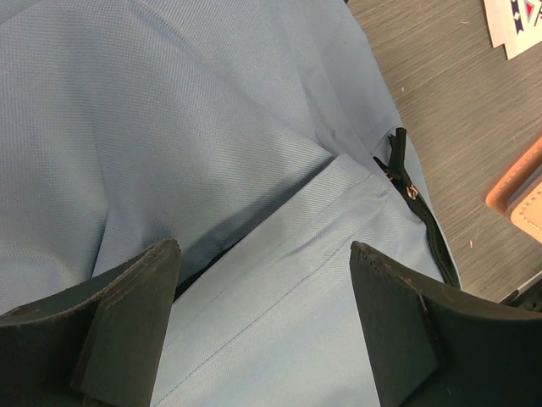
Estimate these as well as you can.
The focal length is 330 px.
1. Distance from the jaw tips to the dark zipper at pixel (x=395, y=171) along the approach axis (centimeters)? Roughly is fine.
10
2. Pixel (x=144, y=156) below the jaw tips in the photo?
no
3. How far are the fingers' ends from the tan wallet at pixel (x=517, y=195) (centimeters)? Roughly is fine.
11
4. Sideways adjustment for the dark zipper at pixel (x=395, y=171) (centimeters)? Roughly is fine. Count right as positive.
+10
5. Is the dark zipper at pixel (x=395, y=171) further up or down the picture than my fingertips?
up
